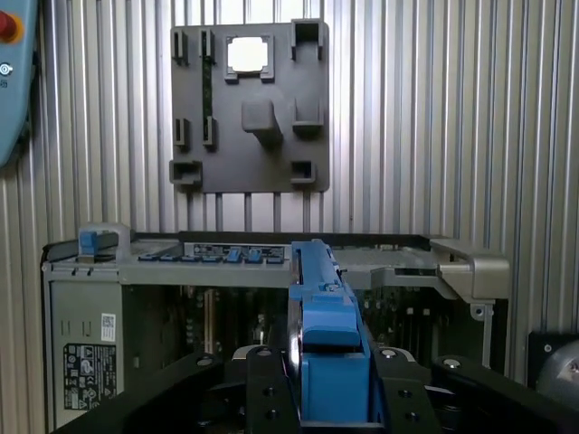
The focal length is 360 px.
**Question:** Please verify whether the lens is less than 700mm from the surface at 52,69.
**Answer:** yep

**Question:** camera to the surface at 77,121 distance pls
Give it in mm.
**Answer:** 477mm

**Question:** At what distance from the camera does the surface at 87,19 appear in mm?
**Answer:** 473mm

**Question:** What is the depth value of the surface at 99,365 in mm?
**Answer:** 328mm

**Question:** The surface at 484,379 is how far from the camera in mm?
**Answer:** 103mm

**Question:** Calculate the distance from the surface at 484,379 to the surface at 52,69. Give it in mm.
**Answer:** 586mm

